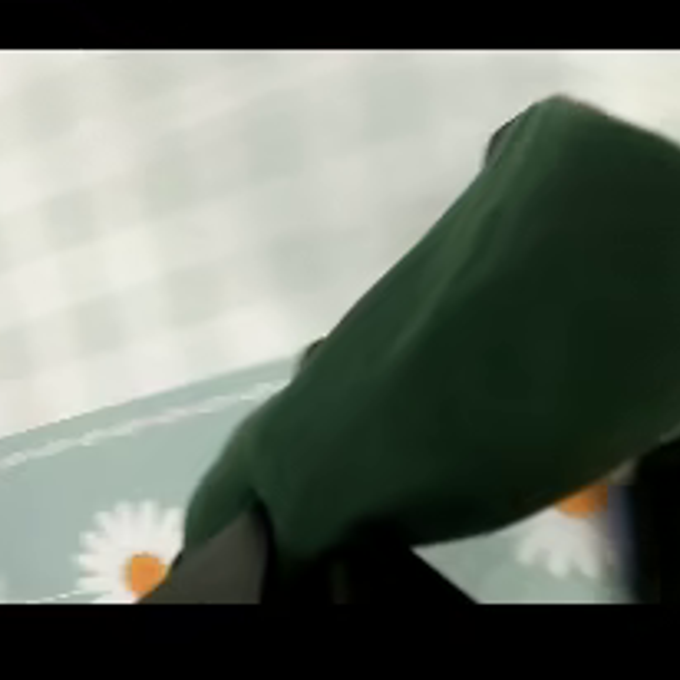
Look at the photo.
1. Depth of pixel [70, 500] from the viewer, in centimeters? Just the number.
58
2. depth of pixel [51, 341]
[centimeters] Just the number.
57
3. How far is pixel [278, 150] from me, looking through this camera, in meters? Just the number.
0.51
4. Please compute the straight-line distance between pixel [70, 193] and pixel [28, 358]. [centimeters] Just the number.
13
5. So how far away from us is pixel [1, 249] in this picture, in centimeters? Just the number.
57
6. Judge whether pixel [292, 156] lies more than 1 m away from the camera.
nope
